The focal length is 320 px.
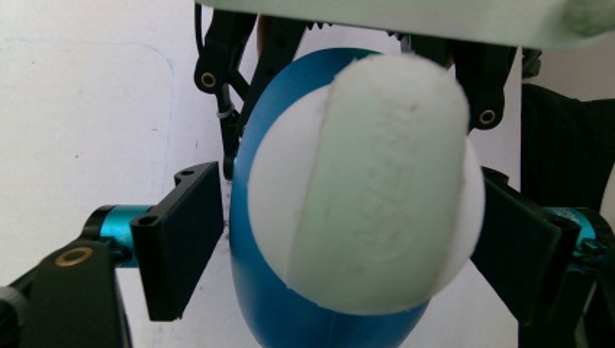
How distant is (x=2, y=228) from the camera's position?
0.265 meters

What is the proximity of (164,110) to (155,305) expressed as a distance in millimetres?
232

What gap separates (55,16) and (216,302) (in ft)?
0.947

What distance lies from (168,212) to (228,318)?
21.7 cm

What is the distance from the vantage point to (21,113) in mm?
272

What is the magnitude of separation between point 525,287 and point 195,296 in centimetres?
24.8

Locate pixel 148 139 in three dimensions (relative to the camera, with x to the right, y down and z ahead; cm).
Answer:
(-13.7, -2.9, 26.9)

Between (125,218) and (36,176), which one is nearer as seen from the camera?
(125,218)

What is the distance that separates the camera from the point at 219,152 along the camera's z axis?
26.8cm

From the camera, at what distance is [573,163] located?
1.232 ft

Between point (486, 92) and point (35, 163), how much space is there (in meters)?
0.338

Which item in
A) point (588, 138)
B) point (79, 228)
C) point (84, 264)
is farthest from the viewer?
point (588, 138)

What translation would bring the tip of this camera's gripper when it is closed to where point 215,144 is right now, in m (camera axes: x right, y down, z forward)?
(-0.088, -0.033, 0.155)

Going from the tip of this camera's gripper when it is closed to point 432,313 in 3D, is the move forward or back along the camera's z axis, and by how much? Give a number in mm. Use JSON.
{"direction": "forward", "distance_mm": 144}

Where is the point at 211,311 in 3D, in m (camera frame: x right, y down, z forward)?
(-0.080, 0.113, 0.259)

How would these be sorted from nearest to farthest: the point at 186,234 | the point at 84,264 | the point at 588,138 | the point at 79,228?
1. the point at 84,264
2. the point at 186,234
3. the point at 79,228
4. the point at 588,138

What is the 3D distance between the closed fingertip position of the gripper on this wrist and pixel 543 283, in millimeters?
64

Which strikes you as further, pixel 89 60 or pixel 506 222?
pixel 89 60

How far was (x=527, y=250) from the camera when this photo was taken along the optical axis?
70mm

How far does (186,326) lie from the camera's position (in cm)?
25.8

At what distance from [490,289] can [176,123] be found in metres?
0.299

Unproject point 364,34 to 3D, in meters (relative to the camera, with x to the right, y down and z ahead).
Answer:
(0.050, -0.123, 0.275)

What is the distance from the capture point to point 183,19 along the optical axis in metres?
0.278

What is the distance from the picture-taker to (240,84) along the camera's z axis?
5.53 inches

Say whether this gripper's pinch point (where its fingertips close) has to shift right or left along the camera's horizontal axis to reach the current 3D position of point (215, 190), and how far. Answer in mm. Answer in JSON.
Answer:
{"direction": "left", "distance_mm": 40}

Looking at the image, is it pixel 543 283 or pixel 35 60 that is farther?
pixel 35 60

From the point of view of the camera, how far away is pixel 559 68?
0.886 meters
